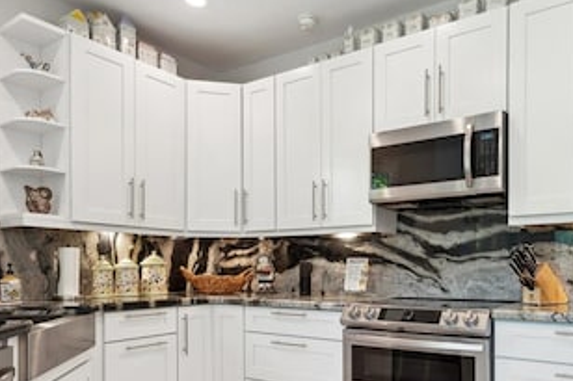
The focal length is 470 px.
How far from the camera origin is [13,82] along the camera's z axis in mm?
3013

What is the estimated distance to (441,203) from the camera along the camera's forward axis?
274 centimetres

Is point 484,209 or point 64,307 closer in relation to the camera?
point 64,307

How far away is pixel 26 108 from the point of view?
3.07 metres

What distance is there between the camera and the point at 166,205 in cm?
341

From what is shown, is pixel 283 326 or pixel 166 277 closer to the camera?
pixel 283 326

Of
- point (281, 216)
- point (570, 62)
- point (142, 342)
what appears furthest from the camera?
point (281, 216)

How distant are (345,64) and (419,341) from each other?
1804 millimetres

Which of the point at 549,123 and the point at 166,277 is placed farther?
the point at 166,277

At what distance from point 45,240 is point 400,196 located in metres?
2.19

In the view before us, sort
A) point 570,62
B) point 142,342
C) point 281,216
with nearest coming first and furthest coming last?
1. point 570,62
2. point 142,342
3. point 281,216

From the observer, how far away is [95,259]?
335 cm

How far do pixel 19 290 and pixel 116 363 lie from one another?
679mm

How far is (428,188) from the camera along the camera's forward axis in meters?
2.57

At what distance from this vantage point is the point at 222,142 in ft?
11.9

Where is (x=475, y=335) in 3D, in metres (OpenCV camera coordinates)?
(0.87, 0.67, 2.01)

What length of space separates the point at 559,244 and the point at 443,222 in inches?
27.1

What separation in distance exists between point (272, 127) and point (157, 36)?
1100 mm

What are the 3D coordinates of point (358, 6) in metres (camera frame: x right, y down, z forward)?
(0.48, -1.13, 3.21)

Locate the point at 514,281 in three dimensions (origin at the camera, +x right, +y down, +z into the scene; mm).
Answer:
(1315, 524, 2529)

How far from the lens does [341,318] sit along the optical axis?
2.50m

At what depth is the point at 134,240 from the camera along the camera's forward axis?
363 cm

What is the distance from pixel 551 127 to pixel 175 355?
2.47m
